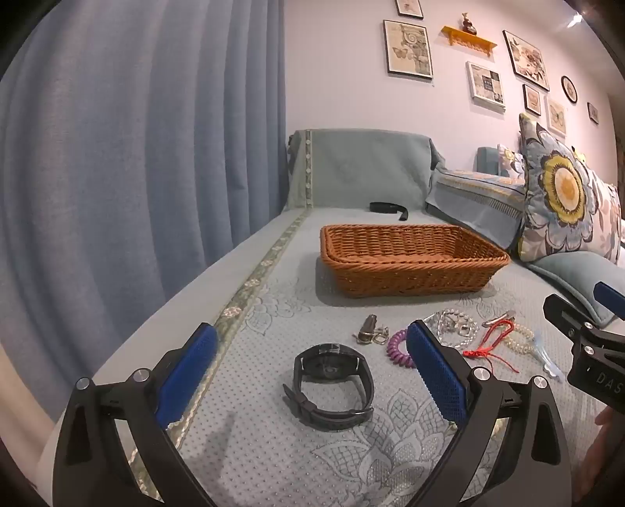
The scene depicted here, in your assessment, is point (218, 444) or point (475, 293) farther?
point (475, 293)

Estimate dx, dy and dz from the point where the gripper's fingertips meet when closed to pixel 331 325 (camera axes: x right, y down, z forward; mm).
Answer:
(22, 42, 137)

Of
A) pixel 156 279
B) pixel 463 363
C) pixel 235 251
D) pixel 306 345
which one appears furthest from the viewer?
pixel 235 251

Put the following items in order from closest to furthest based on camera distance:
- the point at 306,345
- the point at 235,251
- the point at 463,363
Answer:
the point at 463,363 < the point at 306,345 < the point at 235,251

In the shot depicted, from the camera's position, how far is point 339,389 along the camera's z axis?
7.10 inches

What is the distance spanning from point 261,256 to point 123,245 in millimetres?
290

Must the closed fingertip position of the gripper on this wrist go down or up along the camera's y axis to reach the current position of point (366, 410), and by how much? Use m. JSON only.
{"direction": "down", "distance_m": 0.069}

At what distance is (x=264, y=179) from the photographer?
0.925 metres

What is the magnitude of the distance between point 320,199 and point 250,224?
46.4 centimetres

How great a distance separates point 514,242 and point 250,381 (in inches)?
26.94

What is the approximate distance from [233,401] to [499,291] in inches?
15.89

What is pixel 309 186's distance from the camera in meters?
1.217

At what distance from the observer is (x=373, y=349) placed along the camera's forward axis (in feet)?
0.734

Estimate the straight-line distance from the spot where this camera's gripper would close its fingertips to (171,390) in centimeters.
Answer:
8.3

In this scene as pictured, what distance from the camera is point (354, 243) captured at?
44.3 centimetres

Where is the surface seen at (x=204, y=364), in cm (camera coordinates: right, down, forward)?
(-4.7, 4.7, 9.1)

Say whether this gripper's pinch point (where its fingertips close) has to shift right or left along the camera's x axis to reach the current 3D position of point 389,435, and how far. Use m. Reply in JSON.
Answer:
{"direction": "right", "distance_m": 0.057}

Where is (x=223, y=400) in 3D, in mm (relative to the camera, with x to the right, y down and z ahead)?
(-75, 120, 168)

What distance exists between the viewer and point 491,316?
24.7 cm

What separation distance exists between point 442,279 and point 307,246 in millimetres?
319

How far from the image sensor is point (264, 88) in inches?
30.92

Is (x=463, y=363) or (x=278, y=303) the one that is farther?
(x=278, y=303)

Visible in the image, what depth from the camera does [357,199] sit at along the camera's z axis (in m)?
1.198

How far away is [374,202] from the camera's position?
1.153 meters

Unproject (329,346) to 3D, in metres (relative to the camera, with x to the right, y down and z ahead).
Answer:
(0.013, 0.069, 0.177)

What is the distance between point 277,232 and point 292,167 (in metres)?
0.668

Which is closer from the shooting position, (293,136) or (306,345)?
(306,345)
